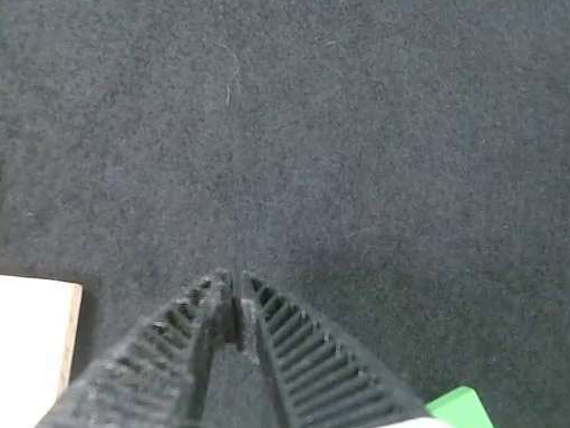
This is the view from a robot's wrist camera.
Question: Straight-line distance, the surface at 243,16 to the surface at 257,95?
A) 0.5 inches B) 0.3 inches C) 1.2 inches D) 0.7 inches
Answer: C)

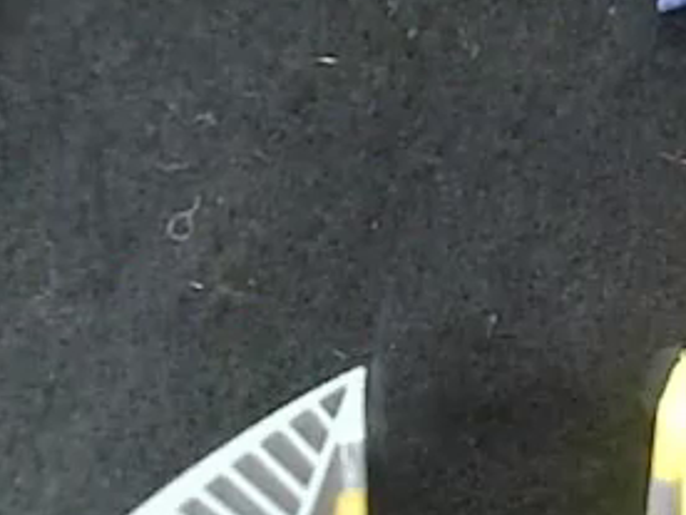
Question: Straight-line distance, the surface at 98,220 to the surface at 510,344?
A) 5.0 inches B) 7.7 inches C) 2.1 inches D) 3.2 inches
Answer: C)

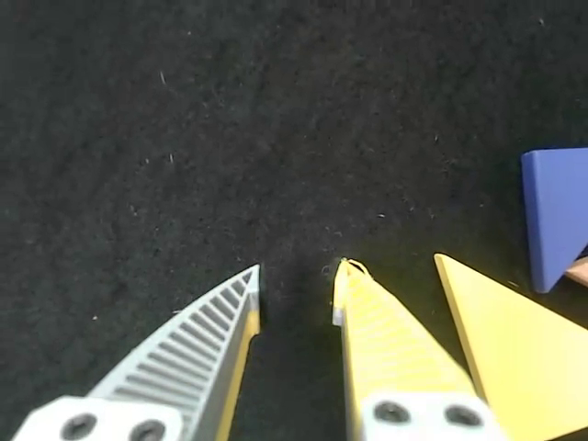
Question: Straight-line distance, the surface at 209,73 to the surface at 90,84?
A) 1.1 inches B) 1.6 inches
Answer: B)

